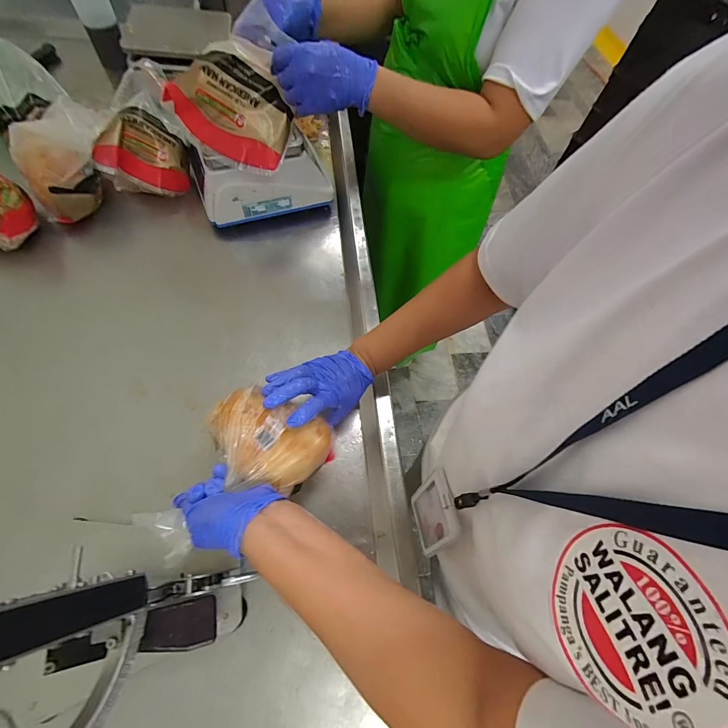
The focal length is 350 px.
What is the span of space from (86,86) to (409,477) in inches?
54.26

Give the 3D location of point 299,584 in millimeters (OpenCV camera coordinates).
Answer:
(-52, 177, 280)

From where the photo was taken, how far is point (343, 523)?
1.613 ft

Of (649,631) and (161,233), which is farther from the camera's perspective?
(161,233)

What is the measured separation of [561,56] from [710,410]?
579 millimetres

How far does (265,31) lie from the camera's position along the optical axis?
566 millimetres

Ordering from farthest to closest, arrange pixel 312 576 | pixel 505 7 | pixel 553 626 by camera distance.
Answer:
pixel 505 7 → pixel 312 576 → pixel 553 626

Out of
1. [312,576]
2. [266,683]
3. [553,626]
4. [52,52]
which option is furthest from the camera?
[52,52]

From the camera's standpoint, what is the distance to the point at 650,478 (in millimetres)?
157

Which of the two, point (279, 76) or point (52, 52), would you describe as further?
point (52, 52)

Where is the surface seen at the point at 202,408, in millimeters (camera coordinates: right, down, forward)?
(-261, 72, 562)

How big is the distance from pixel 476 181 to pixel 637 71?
1.022 metres

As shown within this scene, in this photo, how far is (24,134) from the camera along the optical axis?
590 millimetres

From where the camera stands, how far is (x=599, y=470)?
17.9cm

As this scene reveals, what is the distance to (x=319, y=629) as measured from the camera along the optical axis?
0.270 meters

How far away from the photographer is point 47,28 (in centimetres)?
104.5

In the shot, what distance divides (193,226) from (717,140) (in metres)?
0.821

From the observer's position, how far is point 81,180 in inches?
25.10

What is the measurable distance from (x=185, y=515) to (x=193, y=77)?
64.4 cm

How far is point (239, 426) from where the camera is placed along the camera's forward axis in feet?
1.264

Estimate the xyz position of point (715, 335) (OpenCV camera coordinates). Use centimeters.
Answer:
(14.9, -1.2, 14.7)

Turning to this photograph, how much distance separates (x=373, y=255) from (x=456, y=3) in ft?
1.632

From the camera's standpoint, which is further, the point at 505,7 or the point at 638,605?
the point at 505,7
